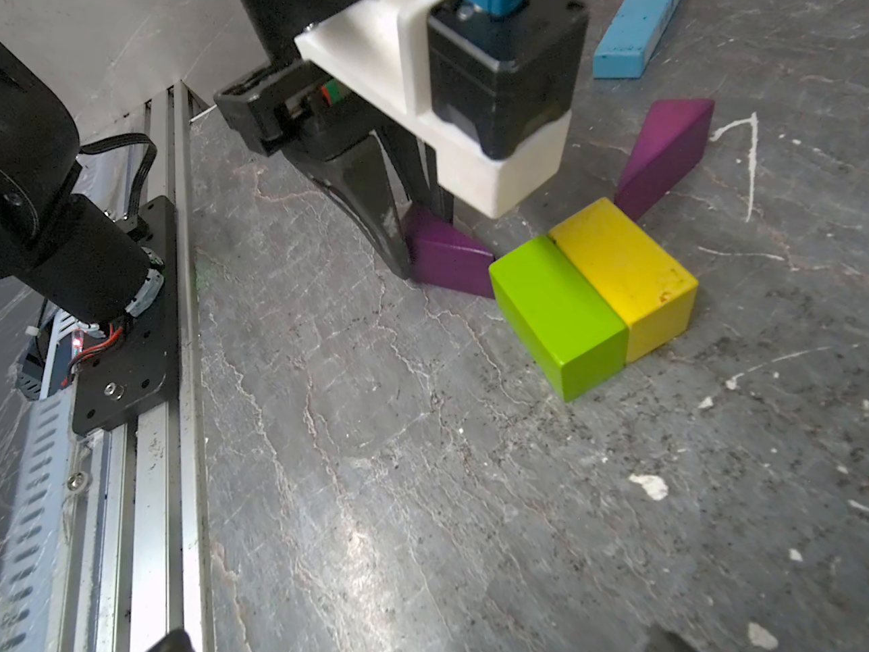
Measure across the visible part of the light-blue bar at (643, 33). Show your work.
True size ≈ 3.3 cm
Endpoints: (613, 17), (660, 42)
Apparent size = sqrt((660 - 613)^2 + (42 - 17)^2) = 53 px
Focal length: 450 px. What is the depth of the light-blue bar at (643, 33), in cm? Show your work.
Distance = focal length * true size / apparent size = 450 * 3.3 / 53 = 28.0 cm
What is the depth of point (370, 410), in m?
0.23
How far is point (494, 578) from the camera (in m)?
0.17
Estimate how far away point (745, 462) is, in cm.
16.2
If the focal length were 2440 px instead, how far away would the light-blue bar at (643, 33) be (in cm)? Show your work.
Distance = focal length * true size / apparent size = 2440 * 3.3 / 53 = 151.9 cm
